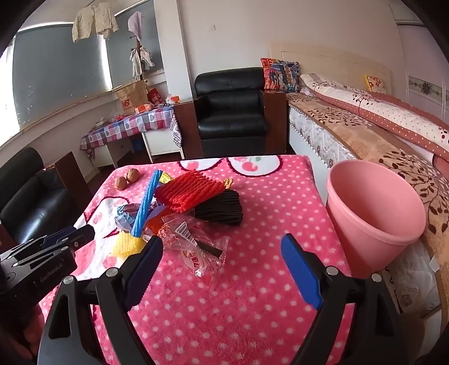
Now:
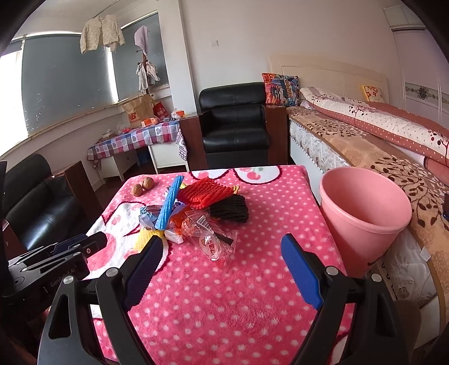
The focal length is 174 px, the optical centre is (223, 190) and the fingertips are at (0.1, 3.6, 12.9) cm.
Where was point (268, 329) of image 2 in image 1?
[261, 361]
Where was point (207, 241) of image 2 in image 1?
[189, 253]
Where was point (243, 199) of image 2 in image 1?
[237, 195]
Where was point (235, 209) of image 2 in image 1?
[227, 209]
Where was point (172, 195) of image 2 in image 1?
[148, 195]
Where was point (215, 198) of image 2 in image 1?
[200, 197]
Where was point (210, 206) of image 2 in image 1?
[195, 207]
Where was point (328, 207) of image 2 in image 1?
[338, 209]
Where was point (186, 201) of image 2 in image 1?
[166, 201]
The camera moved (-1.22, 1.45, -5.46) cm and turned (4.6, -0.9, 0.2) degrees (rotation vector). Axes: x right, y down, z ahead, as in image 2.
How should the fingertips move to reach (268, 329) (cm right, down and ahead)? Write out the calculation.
Match in image 1: (261, 361)
Lens distortion: too large to triangulate
Depth by eye ~ 14.0 cm
Right of the camera ~ 5.0 cm
Down from the camera ~ 15.2 cm
From the fingertips = (right, down, depth) - fingertips = (5.0, 15.2, 14.0) - (0.1, 3.6, 12.9) = (4.9, 11.6, 1.1) cm
Would closing now pinch that exact spot? no
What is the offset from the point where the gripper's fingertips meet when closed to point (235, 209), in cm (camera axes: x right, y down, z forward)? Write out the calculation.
Match in image 1: (227, 209)
Lens distortion: small
With the camera's turn undone = (227, 209) rotated by (-4.6, 0.9, -0.2) degrees = (230, 223)
Parallax in y = 223 - 209 = 14 px
Pixels from centre = 223 - 190 = 33 px
Depth = (focal length * move down - pixels from centre * move ahead) / parallax = (174 * 1.45 - 33 * (-5.46)) / 14 = (252.3 - (-180.18)) / 14 = 432.48 / 14 = 30.9 cm
Right of the camera ~ 2.3 cm
Down from the camera ~ 3.3 cm
From the fingertips = (right, down, depth) - fingertips = (2.3, 3.3, 30.9) - (0.1, 3.6, 12.9) = (2.2, -0.3, 18.0) cm
Would closing now pinch that exact spot? no
